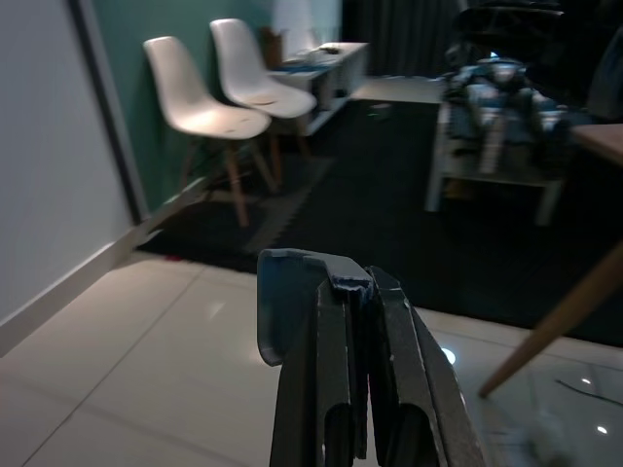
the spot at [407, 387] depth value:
0.068 m.
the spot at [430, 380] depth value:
0.072 m.
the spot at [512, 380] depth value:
1.016 m.
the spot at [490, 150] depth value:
1.245 m.
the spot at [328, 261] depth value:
0.112 m.
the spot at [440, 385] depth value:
0.071 m.
